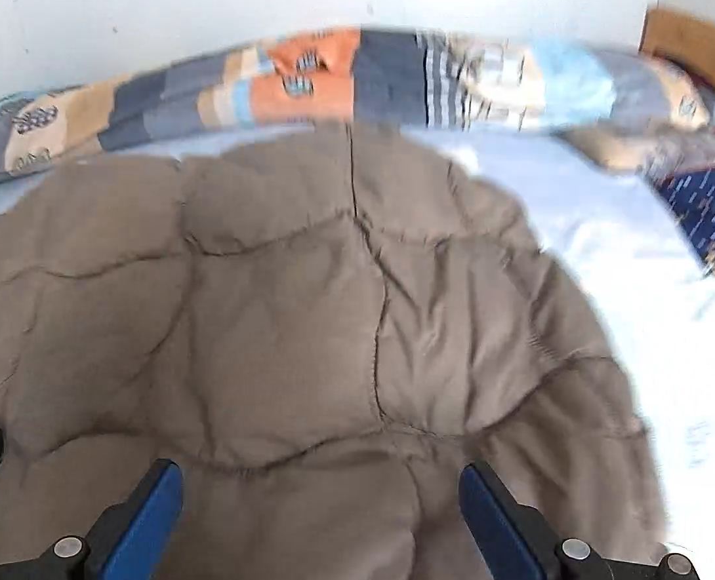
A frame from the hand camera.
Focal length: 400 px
The depth of pixel (439,48) is 54.8 cm.
Seen from the camera, pixel (315,459) lies at a depth of 15.2 cm.
Relative to the camera, pixel (199,552) sits at a depth of 11.6 cm.
From where the picture was taken, pixel (487,58) is about 52.4 cm away.
The depth of pixel (655,364) is 23.8 cm.
As far as I can tell, pixel (268,539) is 12.4 cm from the camera.
From the viewpoint of this photo, pixel (176,25) is 86.2 cm away.
